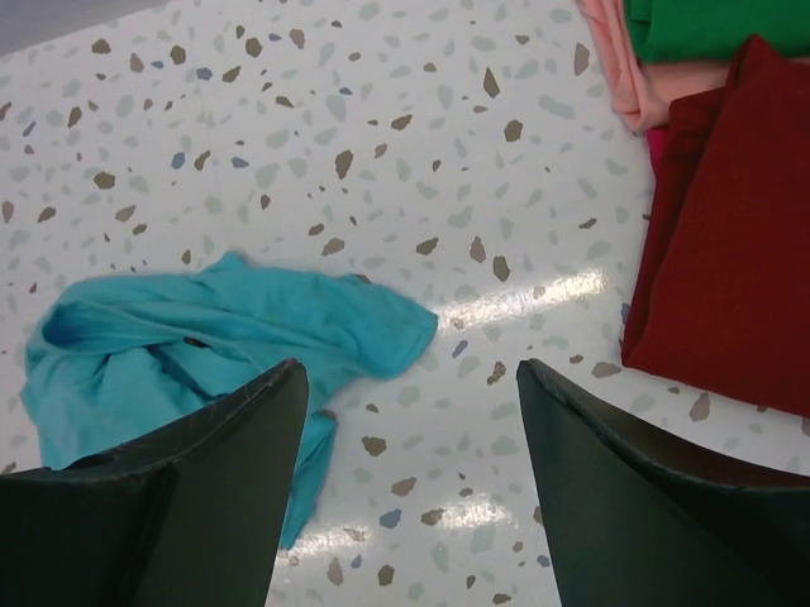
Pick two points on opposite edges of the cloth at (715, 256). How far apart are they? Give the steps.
True size ≈ 20.5 cm
Opposite edges: (715, 90), (715, 391)
Size in pixels = 391 − 90 = 301 px
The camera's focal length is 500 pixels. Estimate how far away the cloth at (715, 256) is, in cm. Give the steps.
Distance from the camera = focal length × true size / size in pixels = 500 × 20.5 / 301 = 34.1 cm
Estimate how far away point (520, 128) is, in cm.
39.9
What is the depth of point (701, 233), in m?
0.32
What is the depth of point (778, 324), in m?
0.31
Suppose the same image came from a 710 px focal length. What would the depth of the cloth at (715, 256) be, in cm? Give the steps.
Distance from the camera = focal length × true size / size in pixels = 710 × 20.5 / 301 = 48.4 cm
